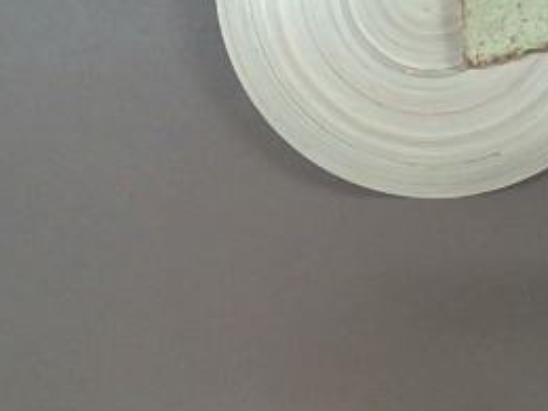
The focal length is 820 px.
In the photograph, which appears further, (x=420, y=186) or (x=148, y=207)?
(x=148, y=207)

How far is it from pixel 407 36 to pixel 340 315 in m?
0.214

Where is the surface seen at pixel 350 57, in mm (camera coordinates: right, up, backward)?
(55, 105, -581)

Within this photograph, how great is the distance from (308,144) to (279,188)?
47mm

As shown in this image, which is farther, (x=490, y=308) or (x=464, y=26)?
(x=490, y=308)

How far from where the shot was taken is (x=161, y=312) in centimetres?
63.5

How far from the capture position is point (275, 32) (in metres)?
0.572

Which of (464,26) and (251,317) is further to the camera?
(251,317)

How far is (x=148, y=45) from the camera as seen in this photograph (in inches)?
23.81

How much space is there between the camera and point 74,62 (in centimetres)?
60.9

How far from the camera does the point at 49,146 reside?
2.036 ft

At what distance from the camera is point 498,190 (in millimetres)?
600

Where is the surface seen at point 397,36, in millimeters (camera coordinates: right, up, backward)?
(88, 120, -580)

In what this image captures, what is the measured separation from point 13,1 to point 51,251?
0.614 ft

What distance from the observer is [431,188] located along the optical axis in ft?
1.918

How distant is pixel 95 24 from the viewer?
23.79 inches

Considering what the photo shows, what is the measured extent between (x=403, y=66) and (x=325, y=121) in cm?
6.9

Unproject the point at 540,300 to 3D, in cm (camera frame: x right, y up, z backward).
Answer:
(20.4, -7.2, -61.1)

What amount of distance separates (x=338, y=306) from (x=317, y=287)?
0.022m

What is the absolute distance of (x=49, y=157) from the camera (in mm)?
622

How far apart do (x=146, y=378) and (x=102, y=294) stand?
0.246 ft
